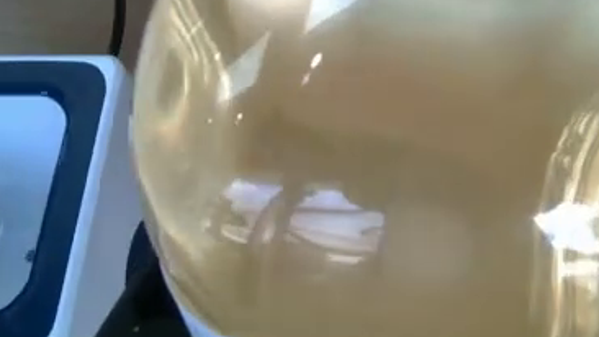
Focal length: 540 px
Depth reading at pixel (79, 314)? -> approximately 0.145 m
How far from the camera would you say pixel (67, 334) is? -> approximately 0.141 m
Say which is more distant from the camera: pixel (85, 277) or pixel (53, 134). -> pixel (53, 134)
Give the depth of pixel (66, 287) relative to the camera. -> approximately 0.145 m
distance from camera to pixel (103, 296)? -> approximately 0.153 m
How far off is pixel (43, 141) from whoever took this picture? -> approximately 0.175 m
How much is the distance from pixel (67, 334) to pixel (43, 141)? -> approximately 0.066 m
